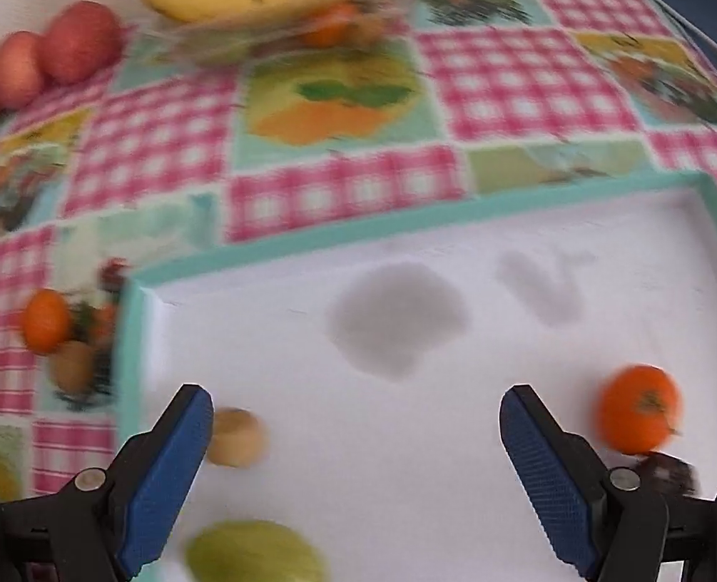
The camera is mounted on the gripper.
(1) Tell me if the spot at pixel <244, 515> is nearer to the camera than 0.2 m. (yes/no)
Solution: yes
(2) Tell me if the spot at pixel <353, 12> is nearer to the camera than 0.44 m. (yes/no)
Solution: yes
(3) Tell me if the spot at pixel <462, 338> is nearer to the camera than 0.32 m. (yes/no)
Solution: yes
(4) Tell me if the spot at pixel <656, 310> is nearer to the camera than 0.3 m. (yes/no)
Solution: yes
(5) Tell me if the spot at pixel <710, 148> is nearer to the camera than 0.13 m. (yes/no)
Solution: no
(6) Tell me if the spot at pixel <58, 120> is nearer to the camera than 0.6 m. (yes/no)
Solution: yes
